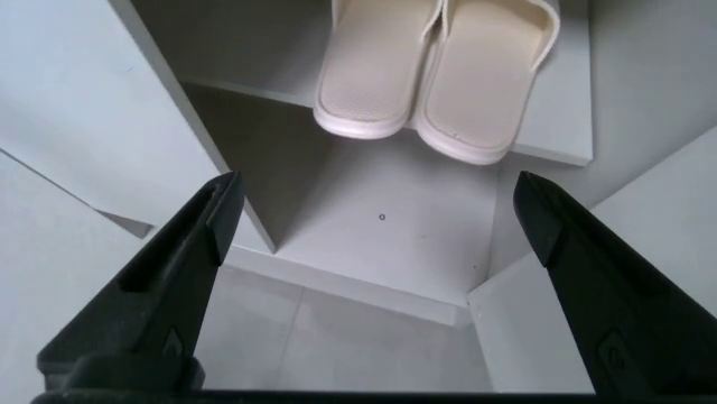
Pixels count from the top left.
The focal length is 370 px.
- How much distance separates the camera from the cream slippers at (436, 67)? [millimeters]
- ~241 mm
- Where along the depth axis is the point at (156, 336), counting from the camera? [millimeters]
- ~70 mm
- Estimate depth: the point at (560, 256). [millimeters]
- ~96 mm
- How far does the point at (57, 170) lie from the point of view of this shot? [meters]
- ~0.346 m
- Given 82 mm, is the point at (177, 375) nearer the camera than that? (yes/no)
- yes
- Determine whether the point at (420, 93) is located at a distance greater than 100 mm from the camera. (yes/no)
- yes
